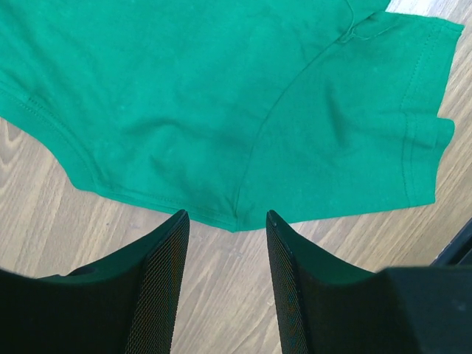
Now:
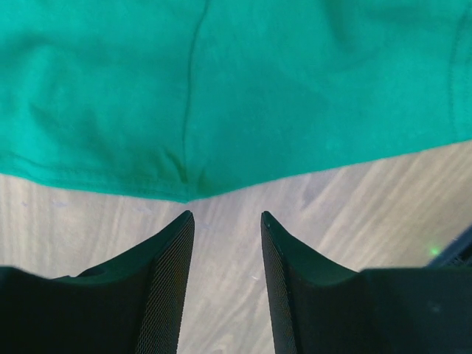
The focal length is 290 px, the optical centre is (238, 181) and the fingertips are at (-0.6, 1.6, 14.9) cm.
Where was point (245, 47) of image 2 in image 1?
[286, 139]
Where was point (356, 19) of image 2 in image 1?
[349, 131]
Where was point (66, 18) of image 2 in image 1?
[189, 113]
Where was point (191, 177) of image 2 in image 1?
[239, 214]
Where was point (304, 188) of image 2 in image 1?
[313, 231]
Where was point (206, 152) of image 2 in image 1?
[252, 199]
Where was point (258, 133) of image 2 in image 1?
[287, 190]
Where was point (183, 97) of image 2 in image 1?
[245, 162]
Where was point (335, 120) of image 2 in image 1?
[336, 186]
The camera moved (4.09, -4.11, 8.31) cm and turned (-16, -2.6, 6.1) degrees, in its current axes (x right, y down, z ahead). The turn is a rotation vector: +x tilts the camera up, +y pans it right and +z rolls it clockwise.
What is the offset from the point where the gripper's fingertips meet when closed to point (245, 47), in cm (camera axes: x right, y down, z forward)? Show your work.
In image 1: (286, 139)
Lens distortion: small
Corrected for the turn = (286, 139) rotated by (16, 2.6, -6.1) degrees = (295, 43)
Parallax in x = 295 - 245 = 50 px
Pixels from centre = 295 - 238 = 57 px
Depth = (focal length · move right - pixels from centre · move ahead) / parallax = (290 · 4.09 - 57 · 8.31) / 50 = (1186.1 - 473.67) / 50 = 712.43 / 50 = 14.2 cm
Right of the camera = (x - centre x) · depth / focal length = (245 - 238) · 14.2 / 290 = 0.3 cm
Down from the camera = (y - centre y) · depth / focal length = (47 - 181) · 14.2 / 290 = -6.6 cm
From the fingertips = (right, down, depth) - fingertips = (0.3, -6.6, 14.2) - (-0.6, 1.6, 14.9) = (0.9, -8.2, -0.7) cm
Between the fingers? no
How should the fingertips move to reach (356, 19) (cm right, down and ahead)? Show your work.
In image 1: (349, 131)
Lens distortion: small
Corrected for the turn = (349, 131) rotated by (16, 2.6, -6.1) degrees = (365, 25)
Parallax in x = 365 - 356 = 9 px, too small to triangulate
Depth by eye ≈ 13.1 cm
Right of the camera = (x - centre x) · depth / focal length = (356 - 238) · 13.1 / 290 = 5.3 cm
Down from the camera = (y - centre y) · depth / focal length = (19 - 181) · 13.1 / 290 = -7.3 cm
From the fingertips = (right, down, depth) - fingertips = (5.3, -7.3, 13.1) - (-0.6, 1.6, 14.9) = (5.9, -8.9, -1.8) cm
Between the fingers? no
